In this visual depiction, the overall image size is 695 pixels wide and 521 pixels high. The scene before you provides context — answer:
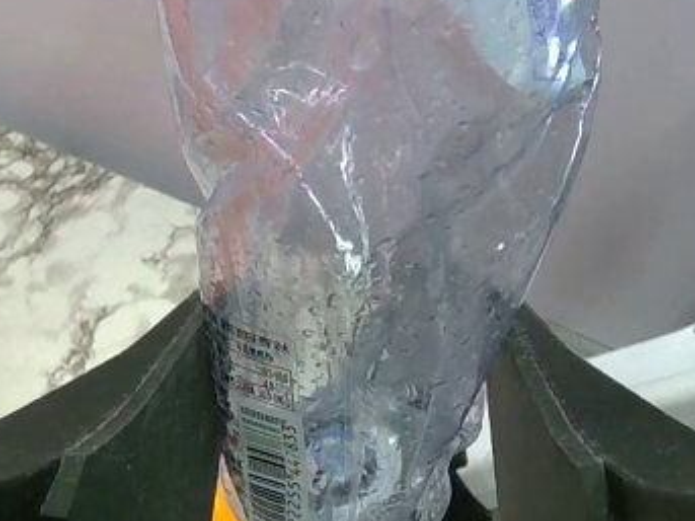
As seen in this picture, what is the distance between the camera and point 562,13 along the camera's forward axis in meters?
0.10

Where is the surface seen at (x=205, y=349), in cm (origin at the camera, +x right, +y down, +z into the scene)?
(-2.1, 1.3, 12.1)

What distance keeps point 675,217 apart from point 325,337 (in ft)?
2.15

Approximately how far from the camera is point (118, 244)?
704 mm

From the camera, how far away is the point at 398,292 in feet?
0.36

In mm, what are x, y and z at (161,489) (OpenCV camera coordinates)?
(-22, 26, 95)

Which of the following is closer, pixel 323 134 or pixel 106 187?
pixel 323 134

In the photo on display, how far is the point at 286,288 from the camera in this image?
0.356 feet

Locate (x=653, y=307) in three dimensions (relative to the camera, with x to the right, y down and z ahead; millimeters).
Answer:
(300, 45, 765)

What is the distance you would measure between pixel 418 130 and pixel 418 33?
0.040ft

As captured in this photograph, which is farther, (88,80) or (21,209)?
(88,80)

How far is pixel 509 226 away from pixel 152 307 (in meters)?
0.59

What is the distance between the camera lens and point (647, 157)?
663 mm

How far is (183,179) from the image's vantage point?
79.6 cm

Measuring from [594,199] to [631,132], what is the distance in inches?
2.98

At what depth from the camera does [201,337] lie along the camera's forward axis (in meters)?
0.12

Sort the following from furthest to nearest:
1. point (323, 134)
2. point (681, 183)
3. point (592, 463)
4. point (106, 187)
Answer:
1. point (106, 187)
2. point (681, 183)
3. point (323, 134)
4. point (592, 463)

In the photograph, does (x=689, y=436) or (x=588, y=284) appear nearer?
(x=689, y=436)

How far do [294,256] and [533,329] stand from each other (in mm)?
39

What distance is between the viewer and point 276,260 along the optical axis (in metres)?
0.11

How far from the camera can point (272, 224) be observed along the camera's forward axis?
0.342 feet

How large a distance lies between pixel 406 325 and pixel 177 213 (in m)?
0.66

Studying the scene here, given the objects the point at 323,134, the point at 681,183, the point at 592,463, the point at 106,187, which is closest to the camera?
the point at 592,463
